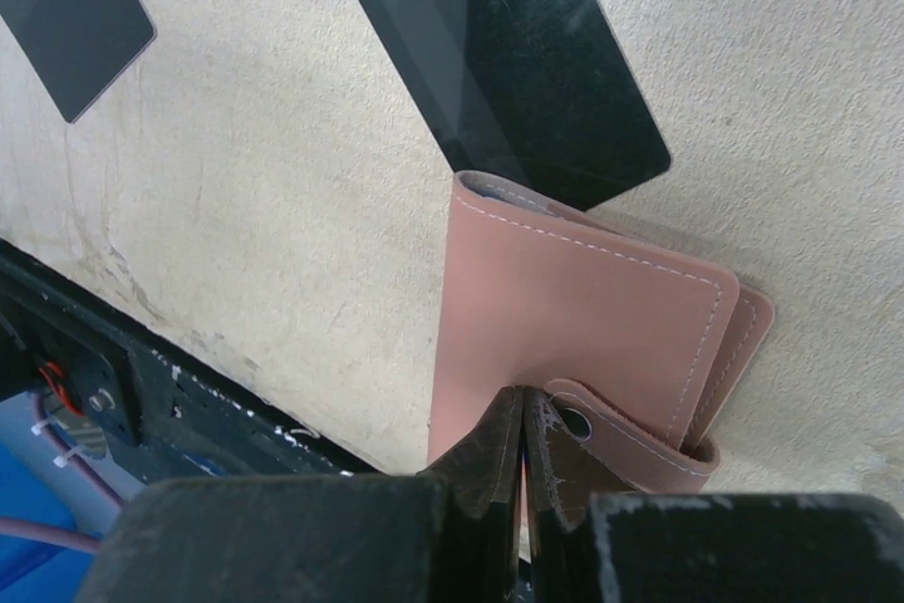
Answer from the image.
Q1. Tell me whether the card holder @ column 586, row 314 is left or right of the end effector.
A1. right

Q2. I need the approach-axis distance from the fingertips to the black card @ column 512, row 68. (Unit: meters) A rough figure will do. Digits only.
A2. 0.04

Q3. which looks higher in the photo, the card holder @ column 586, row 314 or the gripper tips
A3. the card holder @ column 586, row 314

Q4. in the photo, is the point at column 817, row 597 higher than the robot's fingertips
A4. no

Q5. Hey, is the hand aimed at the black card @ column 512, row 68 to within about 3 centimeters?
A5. no

